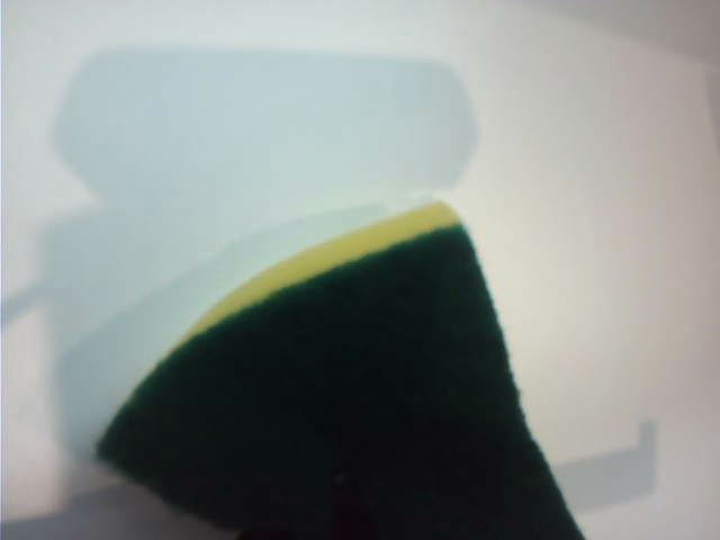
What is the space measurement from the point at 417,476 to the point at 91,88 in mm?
87

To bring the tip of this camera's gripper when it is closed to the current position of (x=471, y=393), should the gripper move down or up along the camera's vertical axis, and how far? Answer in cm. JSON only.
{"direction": "up", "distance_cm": 1.7}

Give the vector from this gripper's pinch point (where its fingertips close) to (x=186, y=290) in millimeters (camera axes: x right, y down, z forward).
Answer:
(-25, -34, 1)

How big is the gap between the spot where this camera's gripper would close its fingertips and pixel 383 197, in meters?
0.06

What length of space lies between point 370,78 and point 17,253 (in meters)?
0.07

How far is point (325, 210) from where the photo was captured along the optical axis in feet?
0.34

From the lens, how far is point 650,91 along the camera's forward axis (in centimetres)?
12.8

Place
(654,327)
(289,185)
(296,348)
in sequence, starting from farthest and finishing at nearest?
(654,327) > (289,185) > (296,348)

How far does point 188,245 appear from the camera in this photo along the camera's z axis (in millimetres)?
96

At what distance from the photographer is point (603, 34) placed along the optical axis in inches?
4.87

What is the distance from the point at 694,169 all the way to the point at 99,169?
0.14 m

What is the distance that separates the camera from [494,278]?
0.381ft

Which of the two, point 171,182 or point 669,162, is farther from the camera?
point 669,162

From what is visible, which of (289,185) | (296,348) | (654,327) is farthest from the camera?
(654,327)

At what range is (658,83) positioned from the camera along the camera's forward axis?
0.13 m

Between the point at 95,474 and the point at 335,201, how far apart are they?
0.07m

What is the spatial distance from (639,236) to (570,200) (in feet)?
0.07

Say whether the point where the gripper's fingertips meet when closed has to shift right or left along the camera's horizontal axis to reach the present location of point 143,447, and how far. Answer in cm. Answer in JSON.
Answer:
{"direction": "left", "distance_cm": 2.4}

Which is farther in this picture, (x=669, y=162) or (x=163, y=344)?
(x=669, y=162)

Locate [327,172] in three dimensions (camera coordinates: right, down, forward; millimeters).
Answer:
(-8, -20, 103)

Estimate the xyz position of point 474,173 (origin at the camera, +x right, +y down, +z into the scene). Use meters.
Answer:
(0.023, -0.022, 0.114)

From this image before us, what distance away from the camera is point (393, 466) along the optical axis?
0.269 ft

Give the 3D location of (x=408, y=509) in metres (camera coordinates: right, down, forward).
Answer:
(0.006, 0.038, 0.082)

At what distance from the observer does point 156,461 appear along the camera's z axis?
74 millimetres

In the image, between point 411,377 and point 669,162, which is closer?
point 411,377

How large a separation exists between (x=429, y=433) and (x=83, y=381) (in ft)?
0.20

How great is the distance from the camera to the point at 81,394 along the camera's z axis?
91 mm
